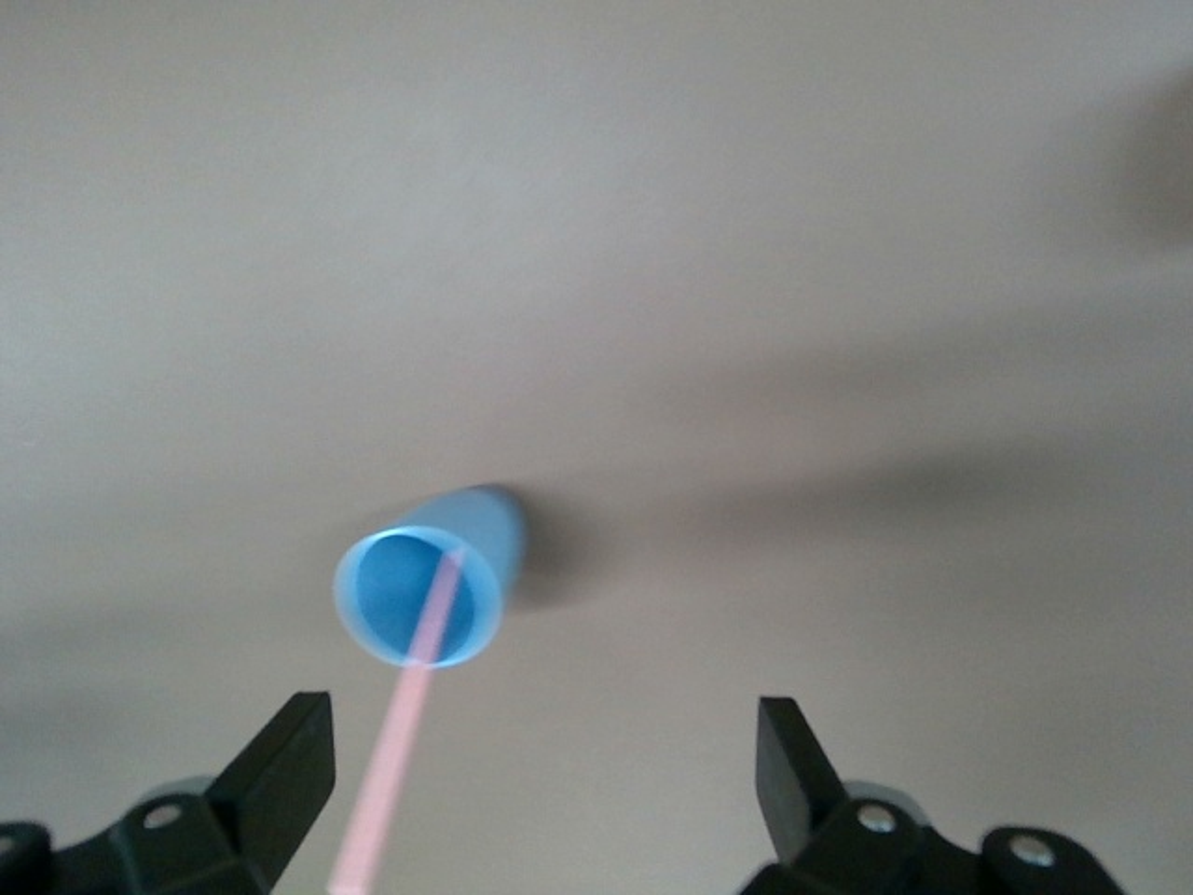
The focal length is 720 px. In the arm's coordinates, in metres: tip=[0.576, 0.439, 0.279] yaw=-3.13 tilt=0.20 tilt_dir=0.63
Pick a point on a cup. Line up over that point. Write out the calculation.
Cup: pixel (422, 595)
Where the gripper would land: (656, 441)
Error right in the picture ≈ -0.137 m
Error up in the picture ≈ -0.088 m
Picture right, in the arm's axes = (cos(yaw), sin(yaw)) = (cos(-3.13), sin(-3.13)) = (-1.000, -0.012)
Picture up, in the arm's axes = (-sin(yaw), cos(yaw)) = (0.012, -1.000)
Move = error right × picture right + error up × picture up = -0.137 × (-1.000, -0.012) + (-0.088) × (0.012, -1.000) = (0.136, 0.090) m
New position = tip + move = (0.576, 0.439) + (0.136, 0.090) = (0.712, 0.529) m
Distance to move = √(0.136² + 0.090²) = 0.163 m
Already lined up (within 0.02 m)? 0.163 ≥ 0.02, so no
